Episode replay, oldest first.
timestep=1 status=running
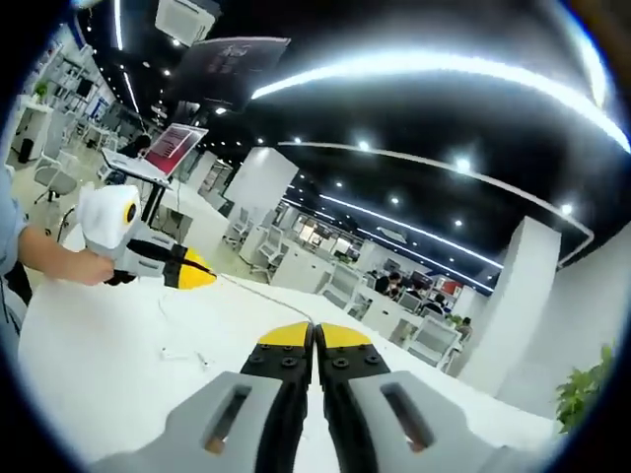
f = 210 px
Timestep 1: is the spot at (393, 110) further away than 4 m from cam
no

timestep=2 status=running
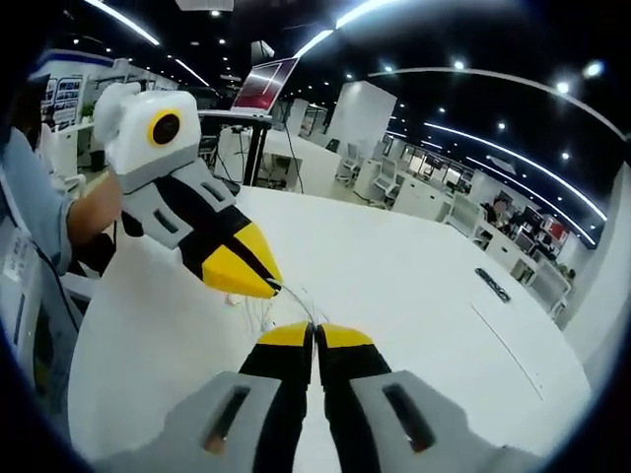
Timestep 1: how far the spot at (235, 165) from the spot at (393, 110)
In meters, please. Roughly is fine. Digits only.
4.1

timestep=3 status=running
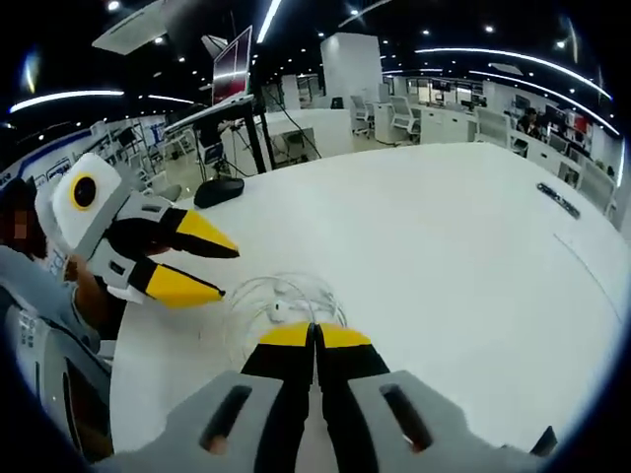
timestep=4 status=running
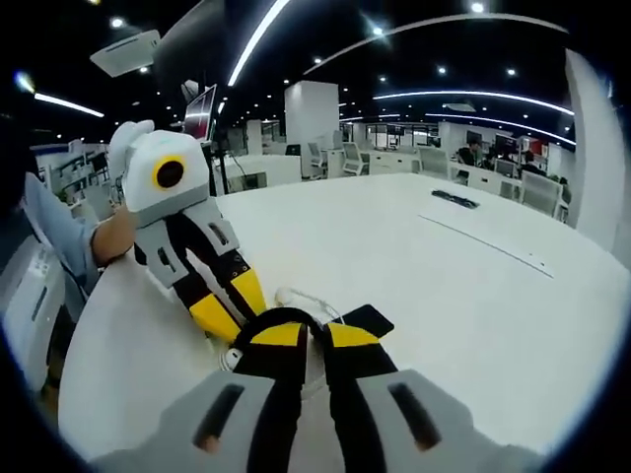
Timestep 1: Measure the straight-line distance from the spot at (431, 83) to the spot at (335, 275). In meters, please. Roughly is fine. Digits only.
2.5

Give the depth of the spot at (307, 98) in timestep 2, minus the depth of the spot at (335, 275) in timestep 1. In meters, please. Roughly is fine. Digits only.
2.3

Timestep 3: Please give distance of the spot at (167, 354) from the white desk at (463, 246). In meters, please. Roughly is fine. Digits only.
0.3

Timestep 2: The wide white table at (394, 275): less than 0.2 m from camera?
no

